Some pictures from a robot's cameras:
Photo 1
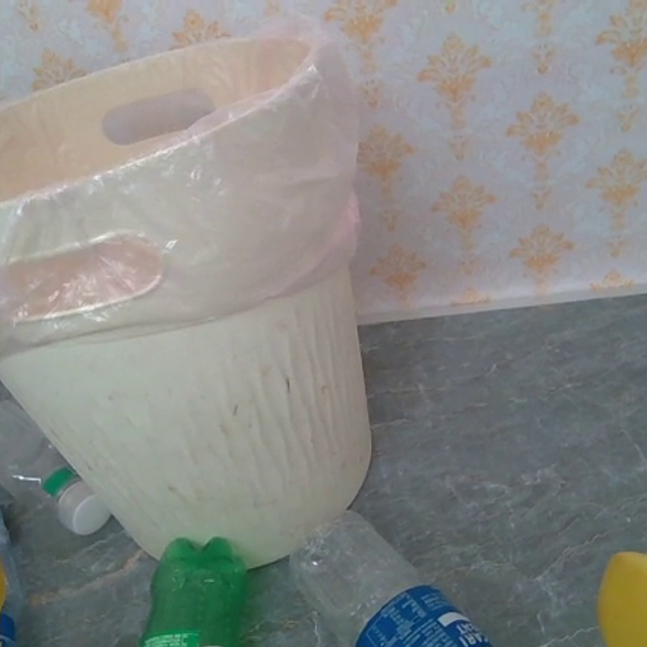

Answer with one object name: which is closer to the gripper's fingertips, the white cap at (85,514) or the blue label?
The blue label.

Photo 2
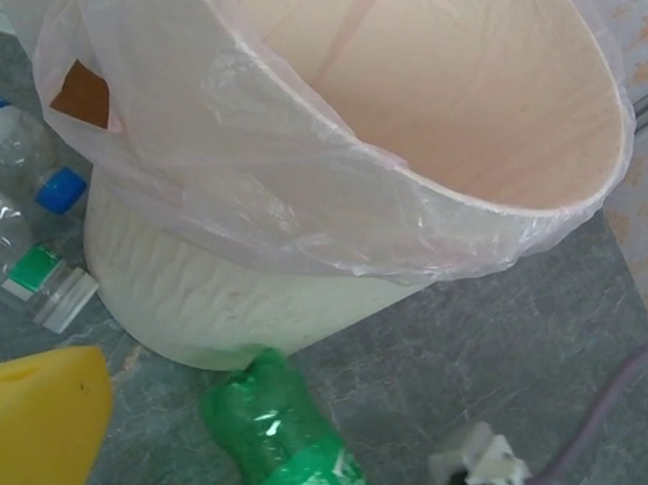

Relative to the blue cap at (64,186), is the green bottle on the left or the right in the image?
Right.

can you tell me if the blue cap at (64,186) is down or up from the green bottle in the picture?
Up.

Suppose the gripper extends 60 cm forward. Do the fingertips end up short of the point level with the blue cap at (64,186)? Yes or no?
No.

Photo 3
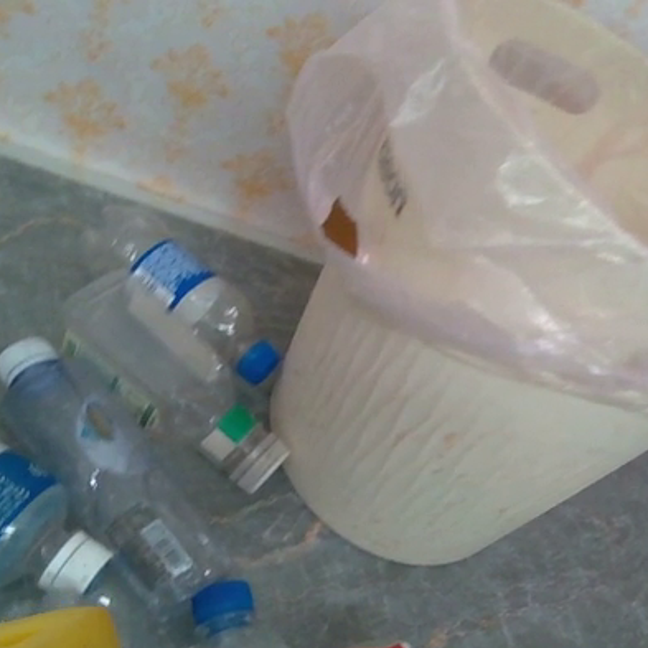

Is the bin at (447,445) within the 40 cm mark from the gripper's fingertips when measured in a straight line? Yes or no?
Yes.

